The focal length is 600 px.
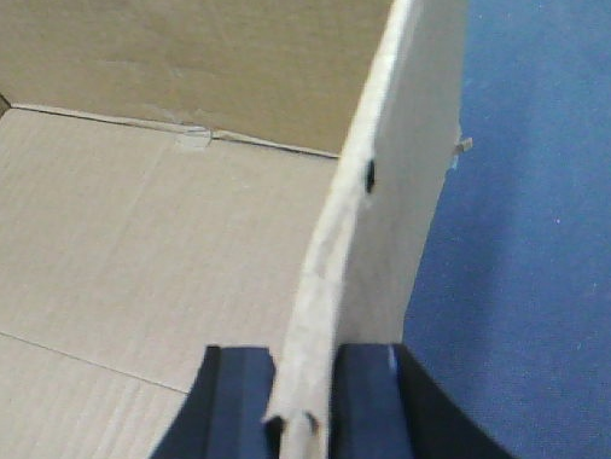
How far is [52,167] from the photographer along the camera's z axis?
1.234 ft

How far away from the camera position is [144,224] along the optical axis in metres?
0.343

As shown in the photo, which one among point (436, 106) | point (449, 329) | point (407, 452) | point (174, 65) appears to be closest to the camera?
point (407, 452)

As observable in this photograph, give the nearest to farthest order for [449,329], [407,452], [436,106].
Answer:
[407,452] → [436,106] → [449,329]

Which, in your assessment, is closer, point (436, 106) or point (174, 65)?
point (436, 106)

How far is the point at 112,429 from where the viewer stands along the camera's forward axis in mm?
283

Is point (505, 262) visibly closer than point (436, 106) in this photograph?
No

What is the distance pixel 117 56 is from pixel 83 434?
0.642ft

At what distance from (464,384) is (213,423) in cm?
37.7

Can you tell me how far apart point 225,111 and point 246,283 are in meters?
0.100

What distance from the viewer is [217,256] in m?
0.323

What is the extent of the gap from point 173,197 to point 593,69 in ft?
1.428

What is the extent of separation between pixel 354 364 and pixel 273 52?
0.722ft

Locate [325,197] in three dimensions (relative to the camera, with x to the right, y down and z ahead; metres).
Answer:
(0.011, -0.018, 0.331)

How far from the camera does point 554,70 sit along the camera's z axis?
1.900 feet

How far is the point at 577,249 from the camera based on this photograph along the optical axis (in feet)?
1.556

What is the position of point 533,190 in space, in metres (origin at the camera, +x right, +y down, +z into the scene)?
(0.192, -0.033, 0.508)

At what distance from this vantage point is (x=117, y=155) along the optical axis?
0.370 m

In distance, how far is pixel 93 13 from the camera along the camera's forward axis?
11.90 inches

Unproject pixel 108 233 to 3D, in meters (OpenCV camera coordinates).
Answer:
(-0.114, 0.002, 0.344)

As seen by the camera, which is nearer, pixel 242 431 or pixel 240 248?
pixel 242 431

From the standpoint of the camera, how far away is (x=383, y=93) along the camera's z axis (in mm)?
106

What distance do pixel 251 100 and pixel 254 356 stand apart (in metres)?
0.243
